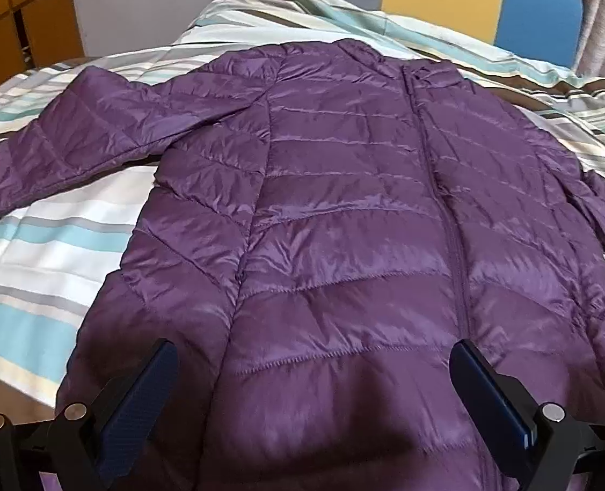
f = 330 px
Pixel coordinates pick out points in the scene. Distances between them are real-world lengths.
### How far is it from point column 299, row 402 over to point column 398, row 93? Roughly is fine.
about 361 mm

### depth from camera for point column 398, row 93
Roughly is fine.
about 365 mm

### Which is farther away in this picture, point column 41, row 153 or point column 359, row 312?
point column 41, row 153

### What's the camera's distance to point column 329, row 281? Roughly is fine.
about 196 mm

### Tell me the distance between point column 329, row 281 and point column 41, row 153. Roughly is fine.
about 325 mm

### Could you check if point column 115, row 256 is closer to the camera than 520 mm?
yes

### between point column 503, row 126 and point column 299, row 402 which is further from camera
point column 503, row 126

